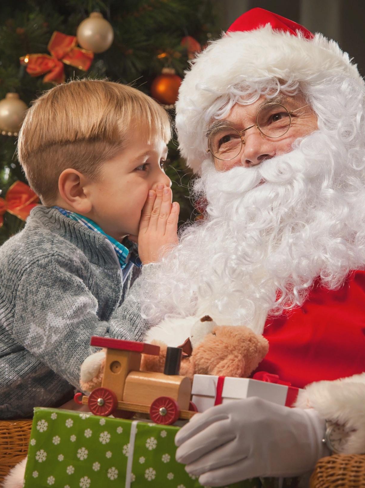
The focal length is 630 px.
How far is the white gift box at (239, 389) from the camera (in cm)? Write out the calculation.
Edges: (191, 392), (287, 397)
True size ≈ 18.0 cm
Apparent size = √((287 - 191)² + (397 - 392)²) = 96 px
Distance from the camera = focal length × true size / apparent size = 630 × 18.0 / 96 = 118.1 cm
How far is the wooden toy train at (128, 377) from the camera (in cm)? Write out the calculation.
Edges: (86, 403), (192, 403)
True size ≈ 19.6 cm
Apparent size = 192 - 86 = 106 px
Distance from the camera = focal length × true size / apparent size = 630 × 19.6 / 106 = 116.5 cm
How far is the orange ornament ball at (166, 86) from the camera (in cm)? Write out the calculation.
Edges: (166, 67), (166, 104)
True size ≈ 15.5 cm
Apparent size = 104 - 67 = 37 px
Distance from the camera = focal length × true size / apparent size = 630 × 15.5 / 37 = 263.9 cm
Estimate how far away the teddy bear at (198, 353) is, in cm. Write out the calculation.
Edges: (85, 359), (268, 342)
True size ≈ 37.6 cm
Apparent size = √((268 - 85)² + (359 - 342)²) = 184 px
Distance from the camera = focal length × true size / apparent size = 630 × 37.6 / 184 = 128.7 cm
